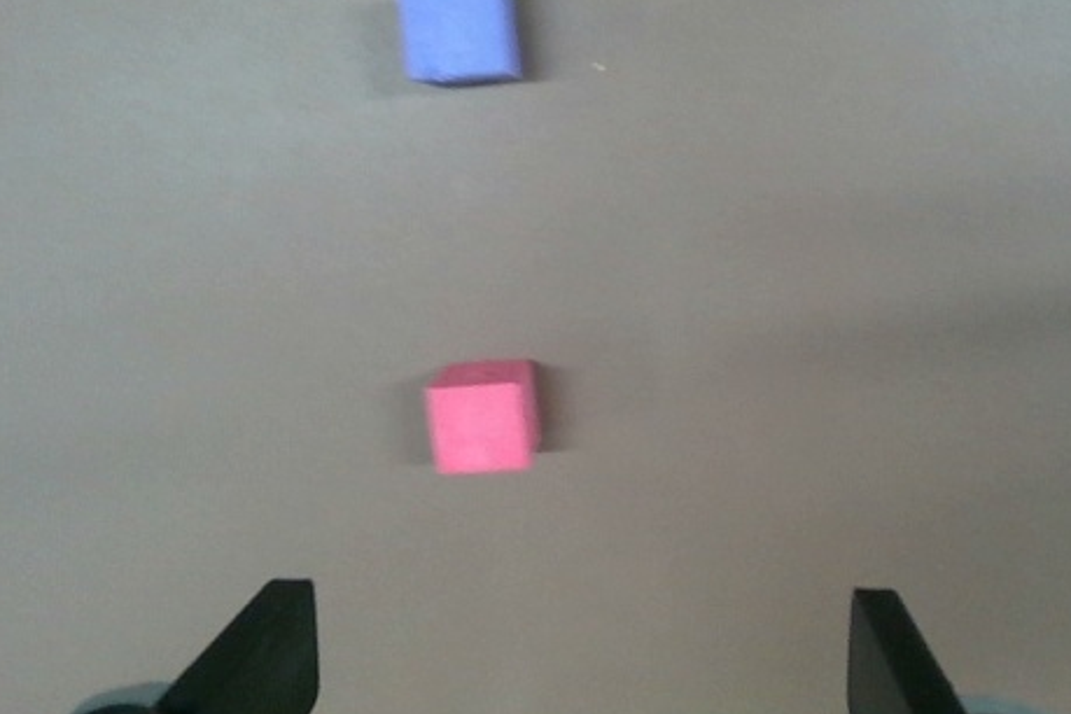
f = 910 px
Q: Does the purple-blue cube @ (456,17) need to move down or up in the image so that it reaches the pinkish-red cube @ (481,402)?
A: down
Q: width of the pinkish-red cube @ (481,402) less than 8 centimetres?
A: yes
